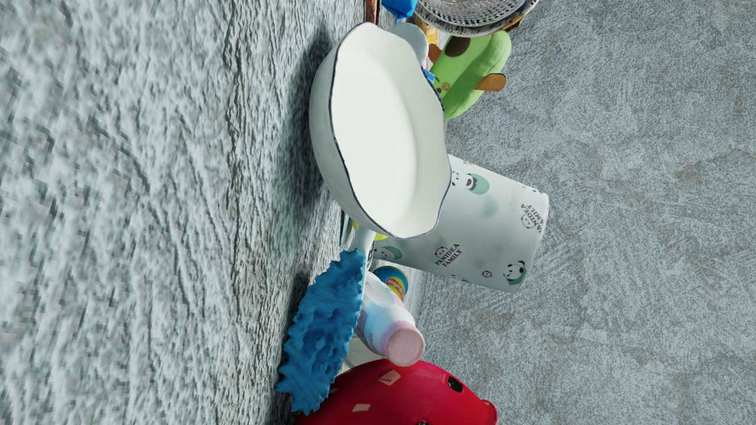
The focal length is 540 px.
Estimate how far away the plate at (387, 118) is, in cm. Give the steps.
Endpoints: (367, 23), (393, 237)
Actual size ≈ 20.8 cm
Size in pixels = √((393 − 367)² + (237 − 23)²) = 216 px
Depth = focal length × actual size / size in pixels = 540 × 20.8 / 216 = 52.0 cm
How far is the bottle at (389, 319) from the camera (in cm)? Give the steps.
Endpoints: (364, 279), (423, 353)
Actual size ≈ 10.5 cm
Size in pixels = √((423 − 364)² + (353 − 279)²) = 95 px
Depth = focal length × actual size / size in pixels = 540 × 10.5 / 95 = 59.7 cm
